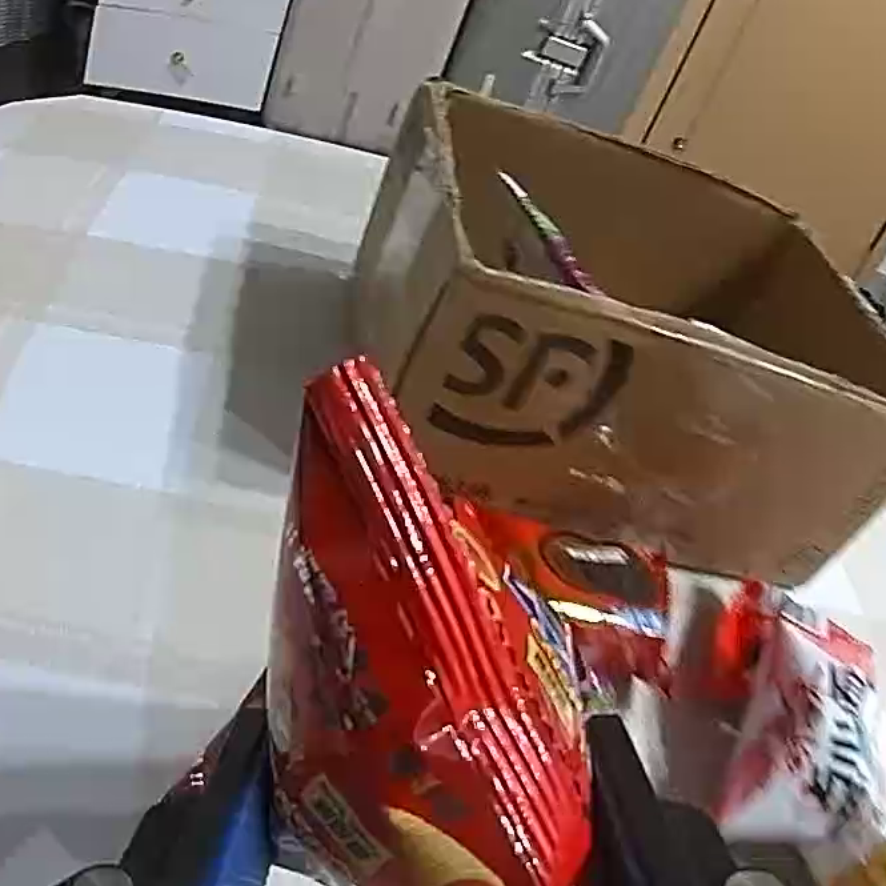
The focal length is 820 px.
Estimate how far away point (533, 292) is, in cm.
25.0
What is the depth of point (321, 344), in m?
0.39
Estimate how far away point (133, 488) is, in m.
0.30
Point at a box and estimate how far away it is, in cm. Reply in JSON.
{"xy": [722, 416], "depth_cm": 28.7}
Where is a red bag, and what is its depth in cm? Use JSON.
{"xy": [427, 741], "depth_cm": 9.2}
